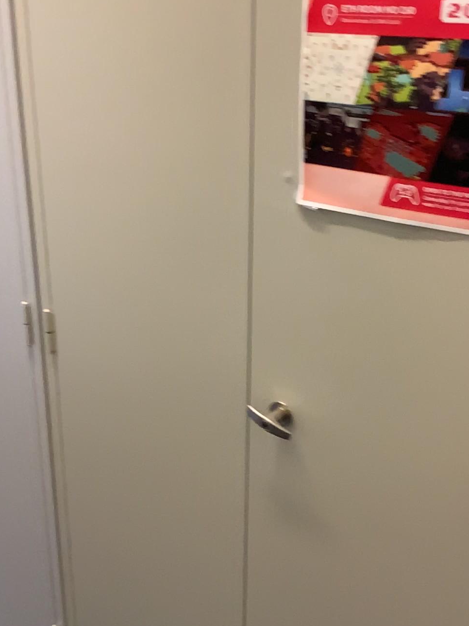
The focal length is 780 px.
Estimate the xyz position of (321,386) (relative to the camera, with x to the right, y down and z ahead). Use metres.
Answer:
(0.13, 0.11, 1.16)

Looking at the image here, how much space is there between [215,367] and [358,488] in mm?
298

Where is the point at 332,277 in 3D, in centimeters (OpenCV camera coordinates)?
(14, -5, 109)

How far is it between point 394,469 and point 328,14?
2.08 feet

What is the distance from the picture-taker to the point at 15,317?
5.20 ft

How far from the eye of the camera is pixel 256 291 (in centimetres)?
118

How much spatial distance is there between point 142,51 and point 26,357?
70 centimetres

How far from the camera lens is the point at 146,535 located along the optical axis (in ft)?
5.03

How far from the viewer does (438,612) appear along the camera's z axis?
115 centimetres

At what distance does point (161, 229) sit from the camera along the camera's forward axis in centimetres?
126

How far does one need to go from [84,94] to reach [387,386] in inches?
26.6

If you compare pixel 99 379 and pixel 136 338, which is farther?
pixel 99 379

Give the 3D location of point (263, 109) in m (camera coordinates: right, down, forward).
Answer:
(0.04, -0.28, 1.07)

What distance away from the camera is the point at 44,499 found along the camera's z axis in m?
1.72

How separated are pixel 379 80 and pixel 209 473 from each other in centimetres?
75

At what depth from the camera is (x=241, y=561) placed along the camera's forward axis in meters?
1.39

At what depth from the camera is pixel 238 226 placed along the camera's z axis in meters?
1.16

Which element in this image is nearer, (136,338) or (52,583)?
(136,338)

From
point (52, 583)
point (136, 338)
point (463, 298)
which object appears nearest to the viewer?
point (463, 298)

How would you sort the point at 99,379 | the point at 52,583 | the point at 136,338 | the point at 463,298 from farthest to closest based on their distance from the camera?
the point at 52,583 → the point at 99,379 → the point at 136,338 → the point at 463,298

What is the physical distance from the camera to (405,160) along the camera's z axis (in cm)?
96

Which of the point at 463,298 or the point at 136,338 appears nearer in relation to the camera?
the point at 463,298

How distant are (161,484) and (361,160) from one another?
0.75 metres
